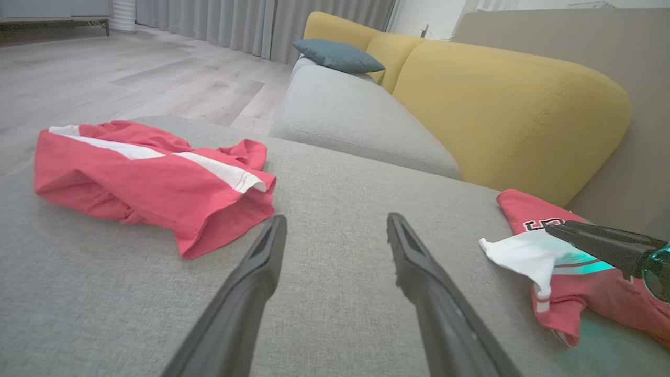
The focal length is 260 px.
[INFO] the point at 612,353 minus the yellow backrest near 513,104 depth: -1.4 ft
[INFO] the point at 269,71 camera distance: 9.0 ft
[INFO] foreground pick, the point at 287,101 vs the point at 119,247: the point at 119,247
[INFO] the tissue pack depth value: no tissue pack visible
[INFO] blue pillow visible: yep
